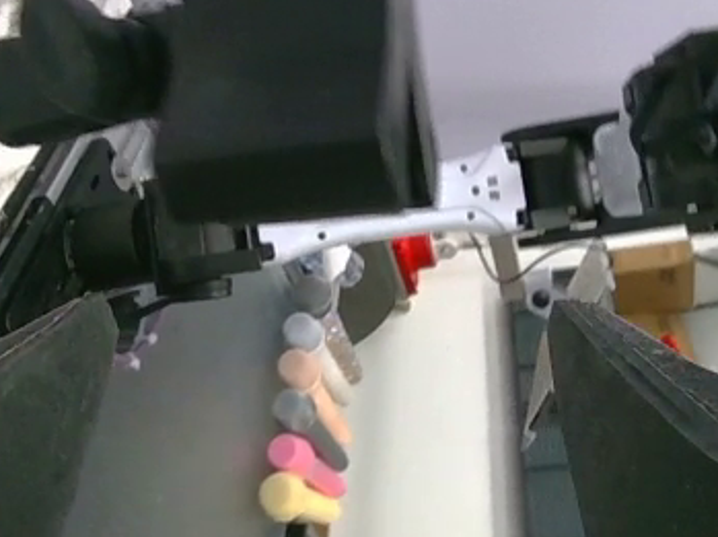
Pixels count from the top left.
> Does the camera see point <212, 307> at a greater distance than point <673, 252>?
No
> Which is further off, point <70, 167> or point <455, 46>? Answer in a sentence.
I think point <455, 46>.
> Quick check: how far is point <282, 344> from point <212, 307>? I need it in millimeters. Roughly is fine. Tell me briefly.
Roughly 190mm.
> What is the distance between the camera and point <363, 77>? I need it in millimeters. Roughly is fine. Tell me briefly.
Roughly 126mm from the viewpoint.
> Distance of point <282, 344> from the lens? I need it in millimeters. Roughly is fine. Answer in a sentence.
It's roughly 984mm from the lens.
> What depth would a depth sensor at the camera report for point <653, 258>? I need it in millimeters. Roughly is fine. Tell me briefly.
Close to 2961mm.
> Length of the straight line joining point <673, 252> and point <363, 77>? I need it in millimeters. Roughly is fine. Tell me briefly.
roughly 3041mm
